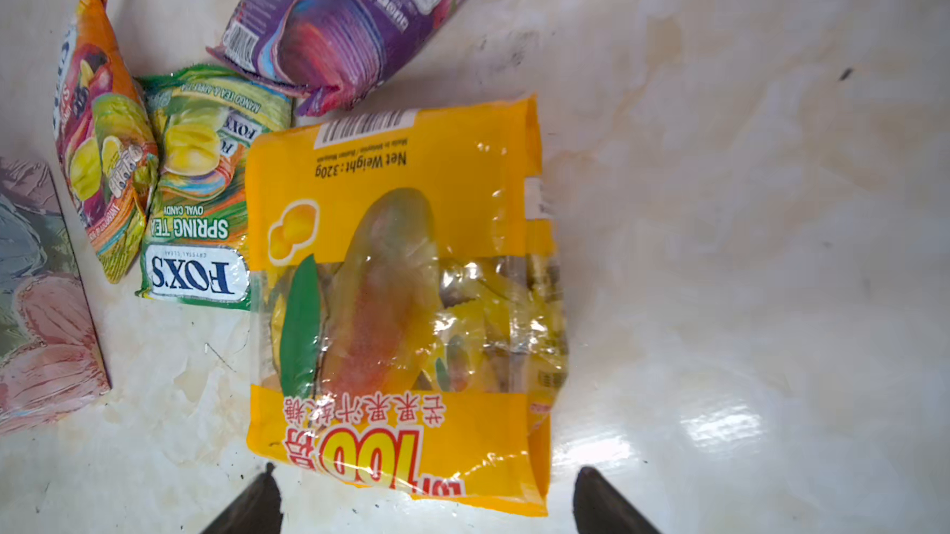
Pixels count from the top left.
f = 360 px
(1) how much to nudge the hand left or right for the bag at column 101, row 123
[inches] No need to be exact.
Solution: For the bag at column 101, row 123: 8 in left.
(2) How much more must the gripper move forward for its fingers to be level with the yellow packet at column 409, row 334? [inches] No need to be exact.
Solution: About 2 in.
(3) The purple packet at column 319, row 36 — how much sideways and how much up or down to line up? [inches] No need to be exact.
Solution: Shift it 2 in left and 4 in up.
(4) Sighting down the gripper, is the yellow packet at column 409, row 334 within 0.88 in of that line? True or false?
Solution: True.
(5) How much further along its pointing direction must the tool tip go to reach the level of the bag at column 101, row 123? [inches] No need to be exact.
Solution: The bag at column 101, row 123: 8 in.
(6) How much does the wrist need to advance for the fingertips to be even with the purple packet at column 319, row 36? [inches] No need to be exact.
Solution: Around 5 in to go.
(7) What's the end-effector-frame vertical offset between the gripper's line and the bag at column 101, row 123? [inches] No need to be exact.
Solution: It's 3 in up.
